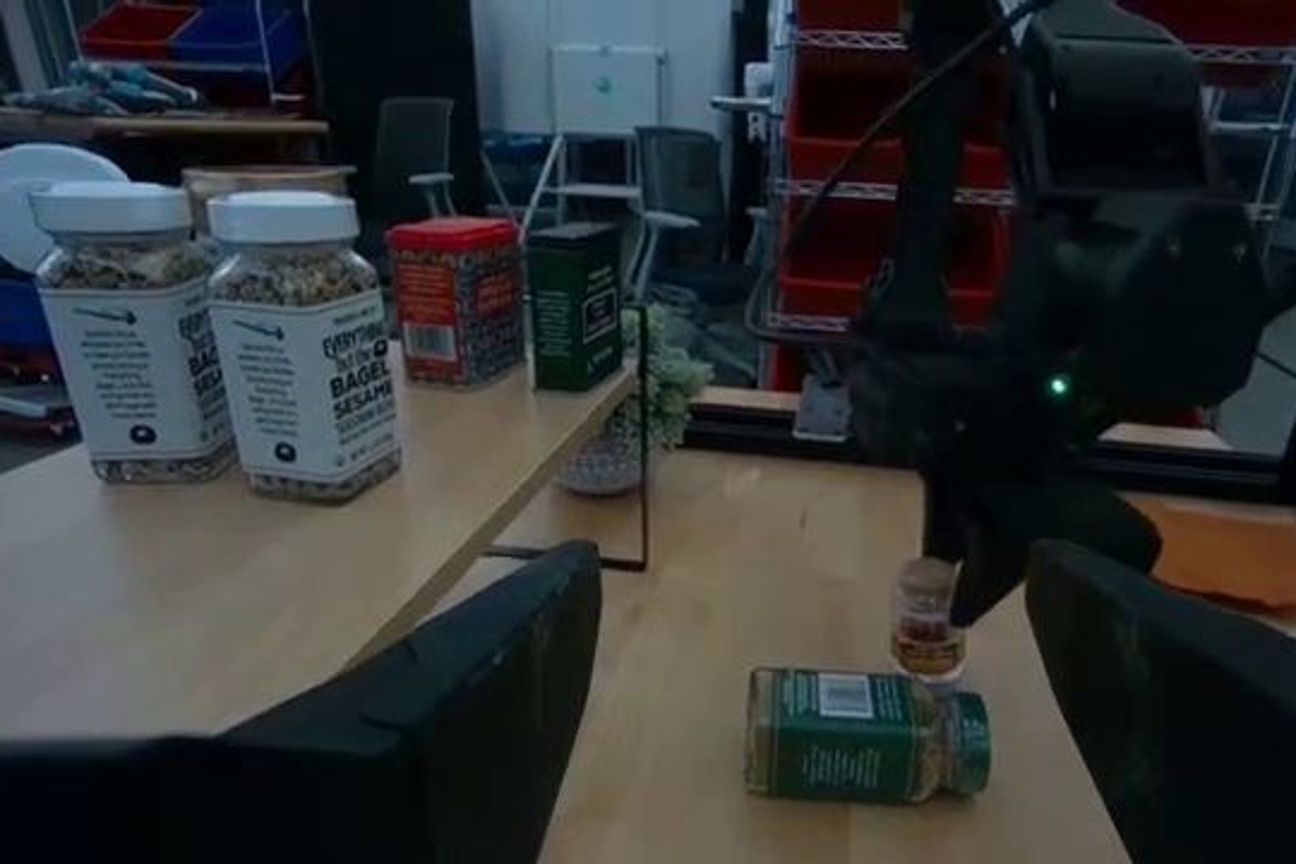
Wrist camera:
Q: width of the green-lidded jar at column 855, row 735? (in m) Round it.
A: Somewhere near 0.05m.
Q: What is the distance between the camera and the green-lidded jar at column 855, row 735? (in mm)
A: 333mm or so.
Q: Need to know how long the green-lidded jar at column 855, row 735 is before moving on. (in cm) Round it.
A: Maybe 11cm.
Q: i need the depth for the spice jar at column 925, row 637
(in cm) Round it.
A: Roughly 39cm from the viewpoint.
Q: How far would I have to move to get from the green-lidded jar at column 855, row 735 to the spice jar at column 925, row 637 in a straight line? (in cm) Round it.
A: roughly 7cm
